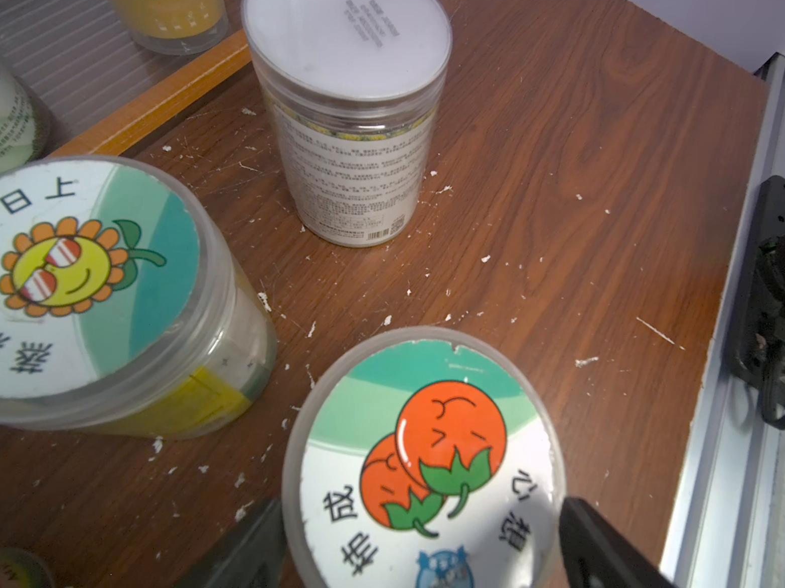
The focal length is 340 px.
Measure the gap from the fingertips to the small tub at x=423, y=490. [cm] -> The Euclidean distance from the gripper fingertips to the small tub at x=423, y=490 is 0.5 cm.
